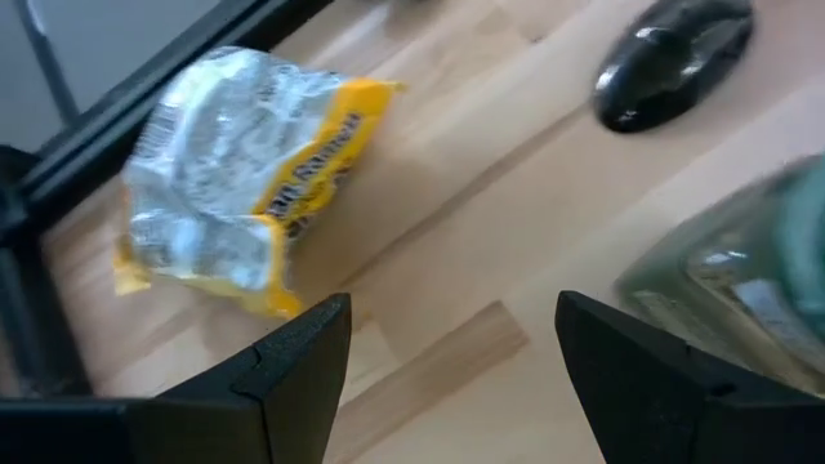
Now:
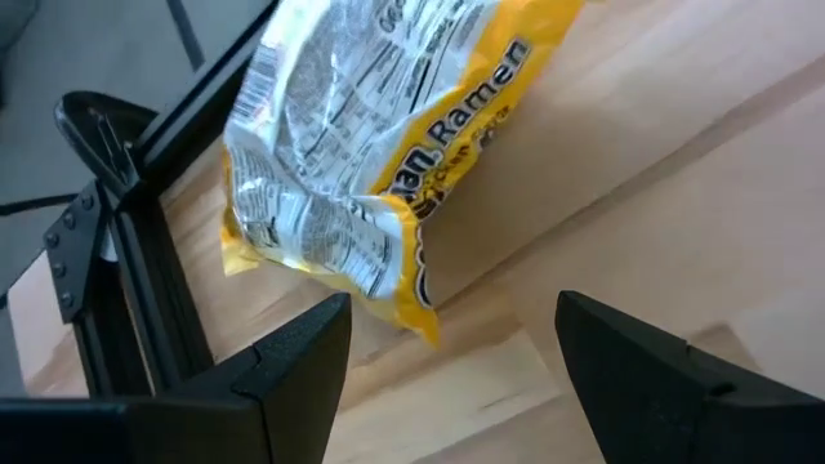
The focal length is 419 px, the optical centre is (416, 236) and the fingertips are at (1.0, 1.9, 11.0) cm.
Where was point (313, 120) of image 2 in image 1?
[205, 161]
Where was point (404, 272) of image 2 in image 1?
[274, 269]
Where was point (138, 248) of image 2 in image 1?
[17, 281]
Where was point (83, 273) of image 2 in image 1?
out of view
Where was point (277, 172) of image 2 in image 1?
[172, 201]
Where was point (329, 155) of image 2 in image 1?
[217, 187]
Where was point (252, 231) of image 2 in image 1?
[146, 254]
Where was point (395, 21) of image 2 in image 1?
[269, 95]
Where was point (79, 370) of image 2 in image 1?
out of view
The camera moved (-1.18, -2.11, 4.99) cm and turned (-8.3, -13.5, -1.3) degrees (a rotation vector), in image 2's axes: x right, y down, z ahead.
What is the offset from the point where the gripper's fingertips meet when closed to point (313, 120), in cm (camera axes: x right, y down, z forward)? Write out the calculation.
In image 1: (205, 161)
Lens distortion: small
With the camera's turn undone = (205, 161) rotated by (8.3, 13.5, 1.3) degrees = (315, 102)
Parallax in y = 102 - 120 = -18 px
Pixels from centre = 102 - 236 = -134 px
Depth = (focal length * move down - pixels from centre * move ahead) / parallax = (419 * (-2.11) - (-134) * 4.99) / (-18) = (-884.09 - (-668.66)) / (-18) = -215.43 / (-18) = 12.0 cm
Right of the camera = (x - centre x) * depth / focal length = (313 - 416) * 12.0 / 419 = -2.9 cm
Down from the camera = (y - centre y) * depth / focal length = (120 - 236) * 12.0 / 419 = -3.3 cm
From the fingertips = (right, down, depth) - fingertips = (-2.9, -3.3, 12.0) - (1.0, 1.9, 11.0) = (-3.9, -5.2, 1.0) cm
If I closed now, would that point be between the fingertips? no
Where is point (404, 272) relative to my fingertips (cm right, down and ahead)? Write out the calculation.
In image 1: (274, 269)
Lens distortion: small
With the camera's turn undone = (274, 269) rotated by (8.3, 13.5, 1.3) degrees = (378, 206)
Parallax in y = 206 - 272 = -66 px
Pixels from centre = 206 - 236 = -30 px
Depth = (focal length * move down - pixels from centre * move ahead) / parallax = (419 * (-2.11) - (-30) * 4.99) / (-66) = (-884.09 - (-149.7)) / (-66) = -734.39 / (-66) = 11.1 cm
Right of the camera = (x - centre x) * depth / focal length = (404 - 416) * 11.1 / 419 = -0.3 cm
Down from the camera = (y - centre y) * depth / focal length = (272 - 236) * 11.1 / 419 = 1.0 cm
From the fingertips = (right, down, depth) - fingertips = (-0.3, 1.0, 11.1) - (1.0, 1.9, 11.0) = (-1.3, -0.9, 0.1) cm
If I closed now, would that point be between the fingertips? yes
